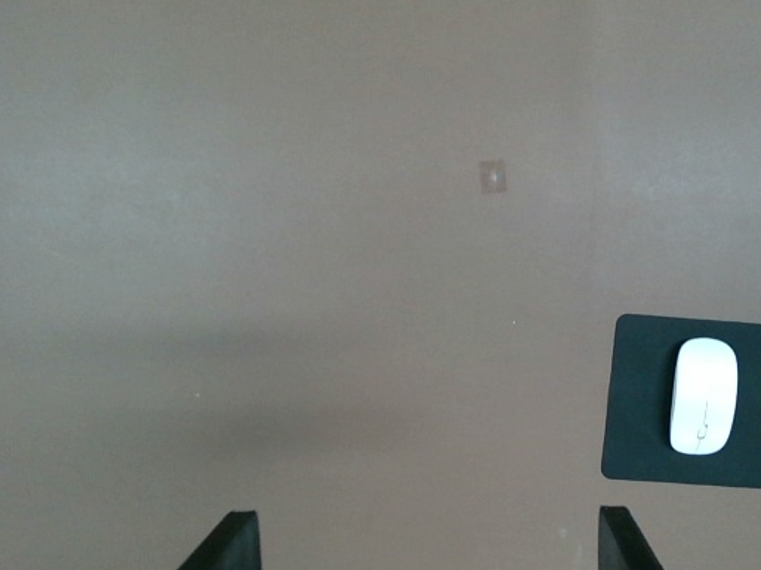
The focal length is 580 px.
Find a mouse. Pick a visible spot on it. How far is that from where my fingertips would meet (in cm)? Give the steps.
Where the fingertips would meet: pixel (432, 519), depth ≈ 16.4 cm
Mouse: pixel (705, 373), depth ≈ 53.3 cm
Forward = object depth - fingertip depth = 53.3 - 16.4 = 36.9 cm
Right of the fingertips ≈ 23.1 cm
Down from the fingertips ≈ 0.4 cm
Total distance = √(forward² + right² + down²) = √(36.9² + 23.1² + 0.4²) = 43.5 cm
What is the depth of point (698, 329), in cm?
54.8
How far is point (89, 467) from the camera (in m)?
0.552
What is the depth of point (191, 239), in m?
0.532
